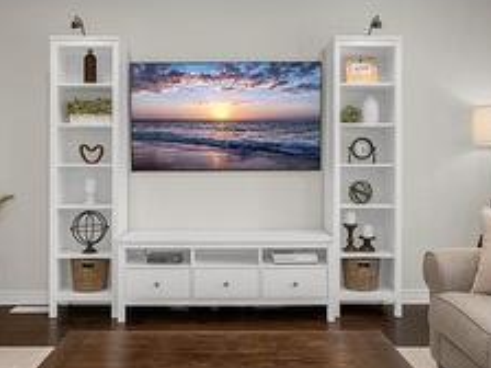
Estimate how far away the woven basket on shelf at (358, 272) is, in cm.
417.6
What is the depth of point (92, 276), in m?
4.137
